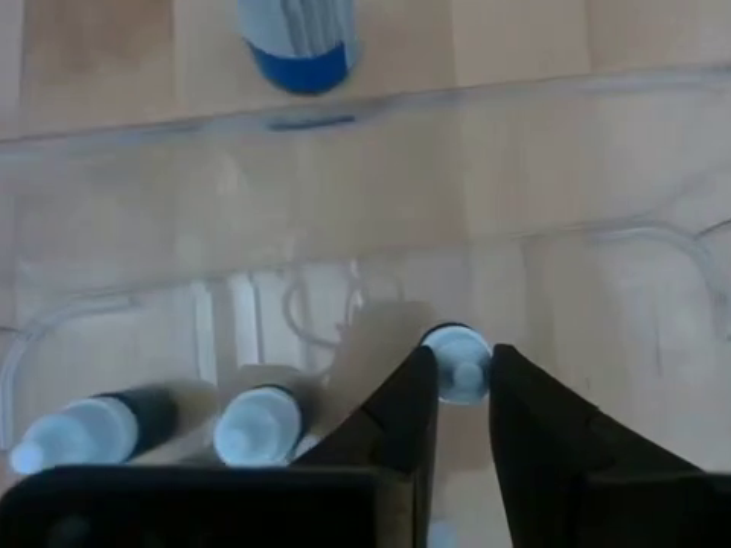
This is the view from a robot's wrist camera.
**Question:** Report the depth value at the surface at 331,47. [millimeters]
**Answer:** ~147 millimeters

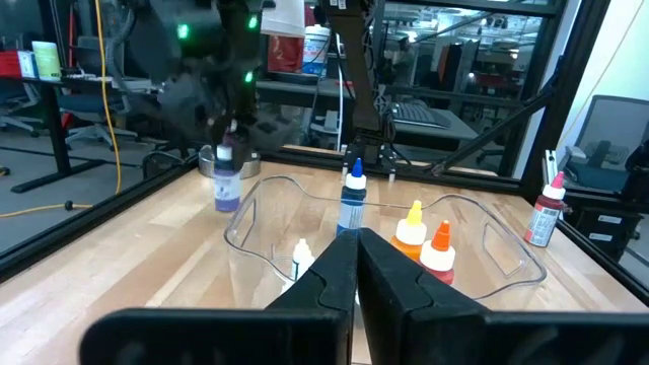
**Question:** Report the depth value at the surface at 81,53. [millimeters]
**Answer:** ~2238 millimeters

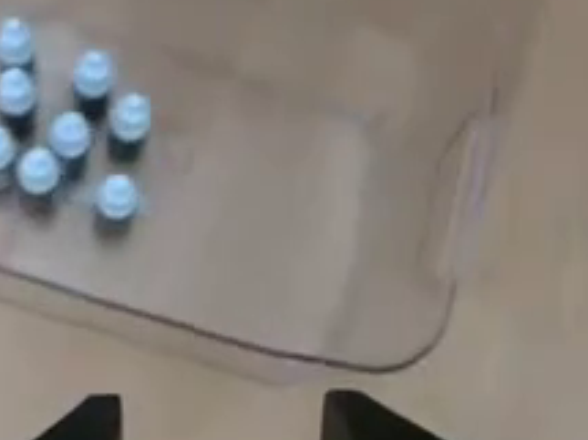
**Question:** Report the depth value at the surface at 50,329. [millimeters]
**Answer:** ~390 millimeters

